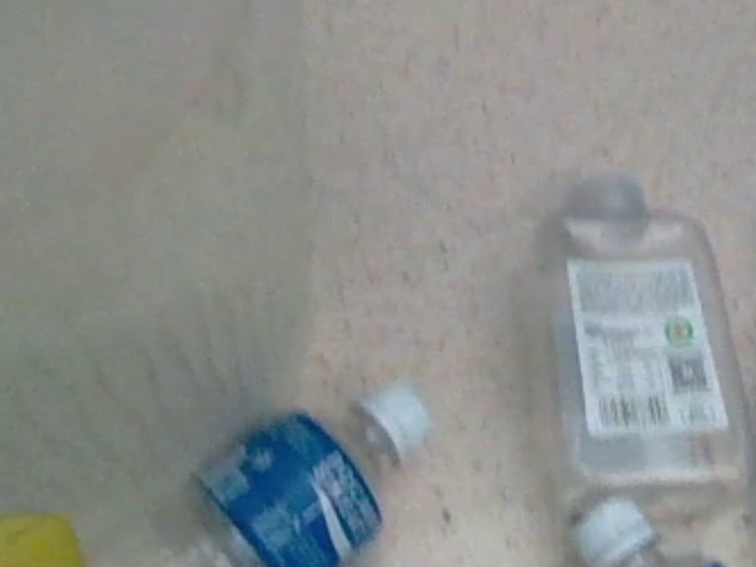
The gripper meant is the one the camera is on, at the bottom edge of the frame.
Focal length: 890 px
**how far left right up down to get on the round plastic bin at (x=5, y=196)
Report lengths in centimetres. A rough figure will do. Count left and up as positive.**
+10, +0

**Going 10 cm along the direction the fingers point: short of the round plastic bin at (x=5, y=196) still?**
No

